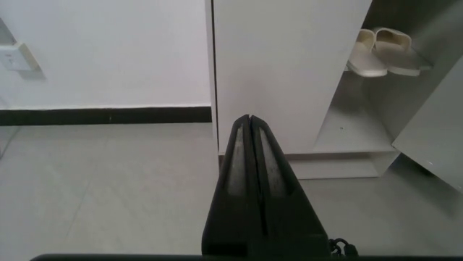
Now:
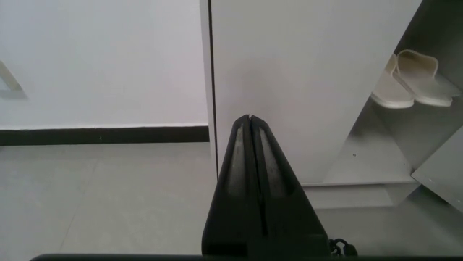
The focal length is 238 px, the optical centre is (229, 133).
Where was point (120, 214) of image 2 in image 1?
[130, 183]
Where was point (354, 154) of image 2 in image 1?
[341, 127]
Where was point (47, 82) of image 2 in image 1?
[64, 63]
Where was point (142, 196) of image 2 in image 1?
[150, 168]
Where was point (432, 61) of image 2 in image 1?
[407, 38]
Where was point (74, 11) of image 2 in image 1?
out of view
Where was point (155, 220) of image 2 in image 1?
[162, 188]
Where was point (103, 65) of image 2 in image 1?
[116, 47]
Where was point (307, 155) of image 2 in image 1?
[296, 120]
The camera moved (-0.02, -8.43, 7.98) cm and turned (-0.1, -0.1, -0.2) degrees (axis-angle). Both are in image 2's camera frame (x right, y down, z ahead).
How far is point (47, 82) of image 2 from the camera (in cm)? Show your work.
In image 1: (64, 63)
Lens distortion: small
Without the rotation = (64, 63) rotated by (0.1, 0.1, 0.2) degrees = (65, 62)
Shift in y = 62 - 82 = -20 px
Pixels from centre = 62 - 133 = -71 px
Depth = (focal length * move down - pixels from centre * move ahead) / shift = (238 * (-8.43) - (-71) * 7.98) / (-20) = (-2006.34 - (-566.58)) / (-20) = -1439.76 / (-20) = 72.0 cm
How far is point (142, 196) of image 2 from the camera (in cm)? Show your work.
In image 1: (150, 168)
Lens distortion: small
Without the rotation = (150, 168) rotated by (0.1, 0.1, 0.2) degrees = (150, 167)
Shift in y = 167 - 196 = -29 px
Pixels from centre = 167 - 133 = 34 px
Depth = (focal length * move down - pixels from centre * move ahead) / shift = (238 * (-8.43) - 34 * 7.98) / (-29) = (-2006.34 - 271.32) / (-29) = -2277.66 / (-29) = 78.5 cm
